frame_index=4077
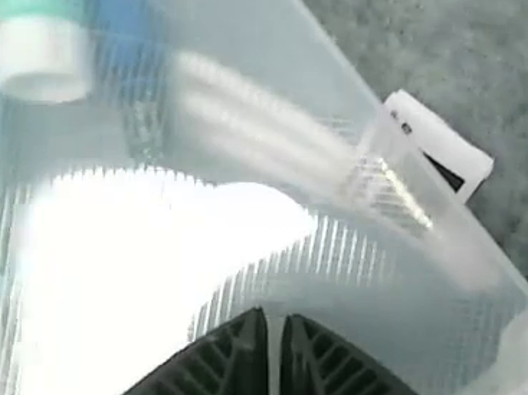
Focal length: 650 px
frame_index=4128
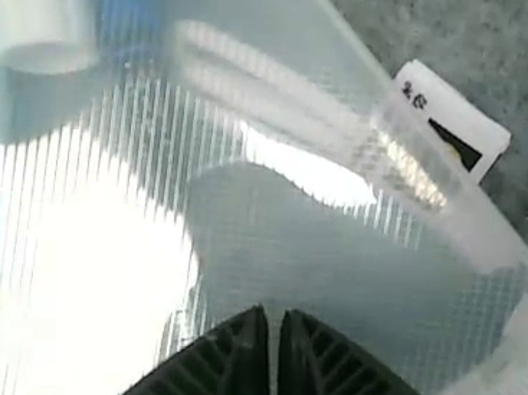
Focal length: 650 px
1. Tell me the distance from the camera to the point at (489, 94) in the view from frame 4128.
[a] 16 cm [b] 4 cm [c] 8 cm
[a] 16 cm
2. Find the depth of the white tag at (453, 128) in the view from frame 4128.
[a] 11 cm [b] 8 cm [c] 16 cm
[c] 16 cm
